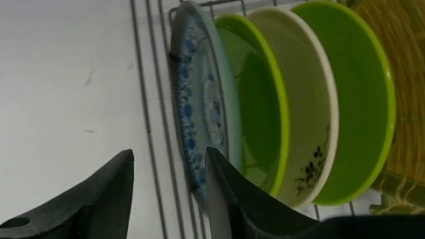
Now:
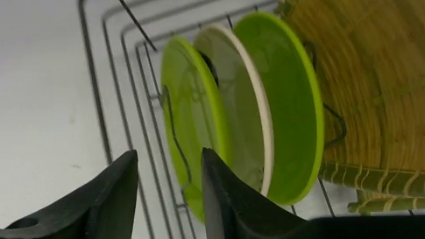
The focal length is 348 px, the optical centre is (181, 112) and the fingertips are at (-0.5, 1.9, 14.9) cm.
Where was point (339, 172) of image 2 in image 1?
[378, 179]
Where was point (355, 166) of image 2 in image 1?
[397, 176]
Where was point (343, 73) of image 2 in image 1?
[401, 79]
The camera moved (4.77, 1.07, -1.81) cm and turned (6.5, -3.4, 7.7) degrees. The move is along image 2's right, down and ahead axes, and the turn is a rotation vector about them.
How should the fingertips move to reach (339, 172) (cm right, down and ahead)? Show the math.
In image 1: (378, 179)
Lens distortion: small
Without the rotation = (378, 179) rotated by (-6.5, 3.4, -7.7) degrees = (422, 194)
Disparity in x = 422 - 339 = 83 px
Pixels from centre = 422 - 181 = 241 px
Depth = (focal length × move right - pixels from centre × move ahead) / disparity = (348 × 4.77 - 241 × (-1.81)) / 83 = (1659.96 - (-436.21)) / 83 = 2096.17 / 83 = 25.3 cm
Right of the camera = (x - centre x) × depth / focal length = (339 - 181) × 25.3 / 348 = 11.5 cm
Down from the camera = (y - centre y) × depth / focal length = (172 - 112) × 25.3 / 348 = 4.4 cm
From the fingertips = (right, down, depth) - fingertips = (11.5, 4.4, 25.3) - (-0.5, 1.9, 14.9) = (12.0, 2.5, 10.4) cm
Between the fingers? no
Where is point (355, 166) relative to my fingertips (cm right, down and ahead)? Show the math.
In image 1: (397, 176)
Lens distortion: small
Without the rotation = (397, 176) rotated by (-6.5, 3.4, -7.7) degrees = (442, 188)
Disparity in x = 442 - 355 = 87 px
Pixels from centre = 442 - 181 = 261 px
Depth = (focal length × move right - pixels from centre × move ahead) / disparity = (348 × 4.77 - 261 × (-1.81)) / 87 = (1659.96 - (-472.41)) / 87 = 2132.37 / 87 = 24.5 cm
Right of the camera ≈ 12.4 cm
Down from the camera ≈ 3.8 cm
From the fingertips = (right, down, depth) - fingertips = (12.4, 3.8, 24.5) - (-0.5, 1.9, 14.9) = (12.9, 1.9, 9.6) cm
Between the fingers? no
